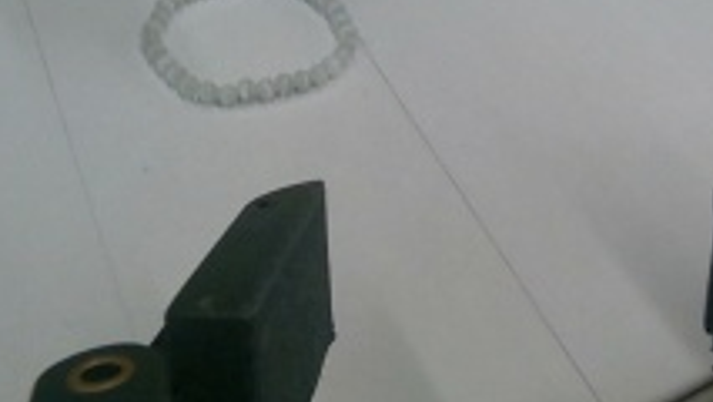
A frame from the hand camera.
Report the depth value at the spot at (379,373).
=> 17.4 centimetres.
Report the depth value at the spot at (630,68).
=> 23.8 centimetres.
Report the depth value at the spot at (55,88).
=> 22.5 centimetres.
Report the depth value at the spot at (416,229).
=> 19.8 centimetres.
Report the depth value at the spot at (587,61).
=> 24.0 centimetres.
Report the depth value at the spot at (1,293).
=> 18.6 centimetres.
Could you estimate how far the spot at (620,393) is from the camera?
=> 17.0 centimetres.
